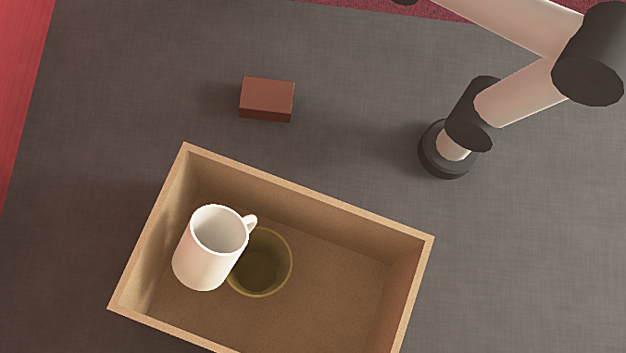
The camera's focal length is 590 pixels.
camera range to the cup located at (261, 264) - 31.2 inches
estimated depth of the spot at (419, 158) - 34.2 inches
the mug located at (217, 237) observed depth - 27.3 inches
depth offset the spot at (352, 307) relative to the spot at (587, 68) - 10.1 inches
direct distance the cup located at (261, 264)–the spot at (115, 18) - 17.2 inches
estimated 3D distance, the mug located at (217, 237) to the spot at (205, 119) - 9.0 inches
